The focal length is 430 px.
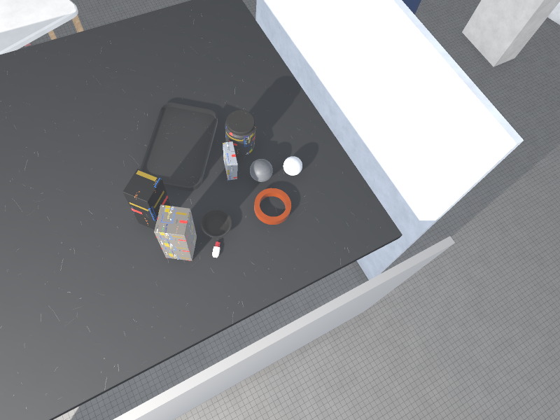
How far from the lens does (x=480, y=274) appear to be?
1.921 meters

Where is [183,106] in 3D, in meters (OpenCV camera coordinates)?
(-0.302, -0.321, 1.336)

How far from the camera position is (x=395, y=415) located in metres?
1.644

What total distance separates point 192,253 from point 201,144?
351 mm

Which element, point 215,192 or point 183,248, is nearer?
point 183,248

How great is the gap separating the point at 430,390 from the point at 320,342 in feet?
1.522

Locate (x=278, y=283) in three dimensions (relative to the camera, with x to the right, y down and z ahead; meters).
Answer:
(-0.005, 0.197, 1.143)

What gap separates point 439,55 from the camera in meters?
0.978

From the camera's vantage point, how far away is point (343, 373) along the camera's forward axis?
169.0 centimetres

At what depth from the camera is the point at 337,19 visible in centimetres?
127.9

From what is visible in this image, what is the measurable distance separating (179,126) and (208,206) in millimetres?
286

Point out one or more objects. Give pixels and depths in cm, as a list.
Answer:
- box (145, 197): 100.6 cm
- jar (241, 131): 119.0 cm
- ball (261, 170): 121.2 cm

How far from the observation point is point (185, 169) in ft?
4.125

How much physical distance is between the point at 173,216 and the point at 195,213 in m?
0.210

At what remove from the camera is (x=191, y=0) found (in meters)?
1.552

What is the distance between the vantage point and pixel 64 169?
1.225 meters

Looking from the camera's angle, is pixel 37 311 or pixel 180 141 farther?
pixel 180 141

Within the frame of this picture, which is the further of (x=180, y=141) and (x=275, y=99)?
(x=275, y=99)
